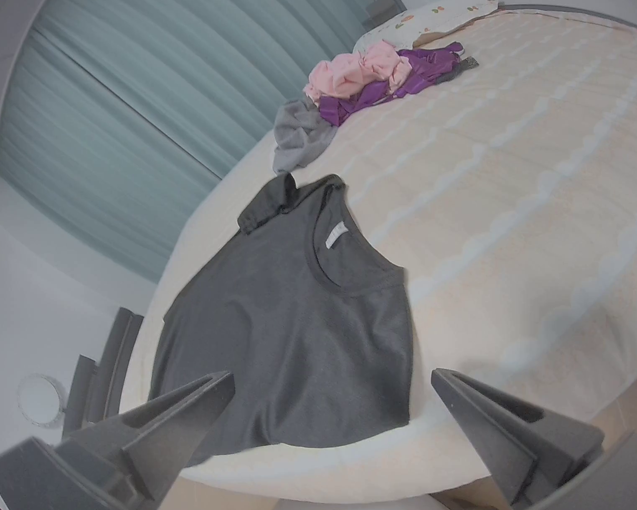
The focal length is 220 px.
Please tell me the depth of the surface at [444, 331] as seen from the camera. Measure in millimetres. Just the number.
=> 122
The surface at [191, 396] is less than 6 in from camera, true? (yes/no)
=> yes
